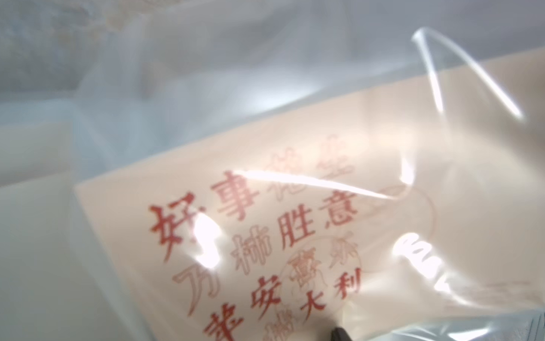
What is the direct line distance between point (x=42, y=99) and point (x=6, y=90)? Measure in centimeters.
Approx. 0.8 cm.
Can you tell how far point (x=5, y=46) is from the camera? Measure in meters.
Approx. 0.077 m.
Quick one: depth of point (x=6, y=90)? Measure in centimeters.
Approx. 7.5 cm.
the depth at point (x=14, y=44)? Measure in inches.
Approx. 3.1 in.
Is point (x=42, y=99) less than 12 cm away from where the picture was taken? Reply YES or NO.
YES.
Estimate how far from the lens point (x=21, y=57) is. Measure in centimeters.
Approx. 7.8 cm.
